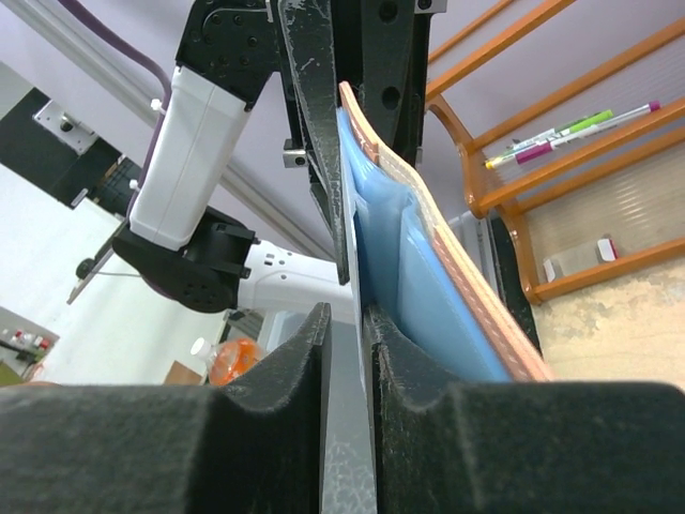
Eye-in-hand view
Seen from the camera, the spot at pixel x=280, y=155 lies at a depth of 27.2 inches.
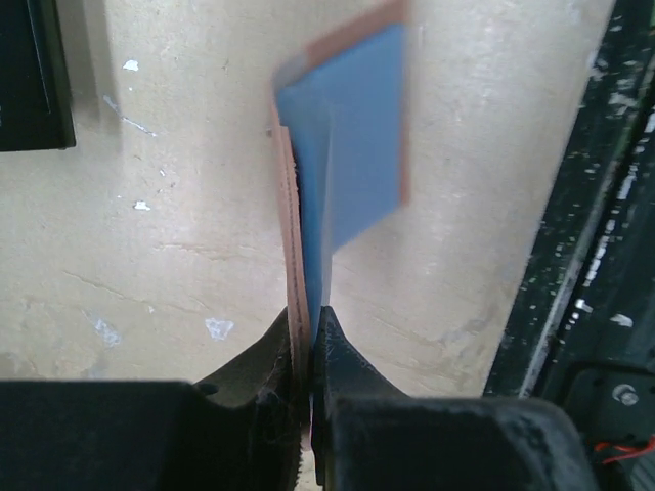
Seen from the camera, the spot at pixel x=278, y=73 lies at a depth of 7.8 inches.
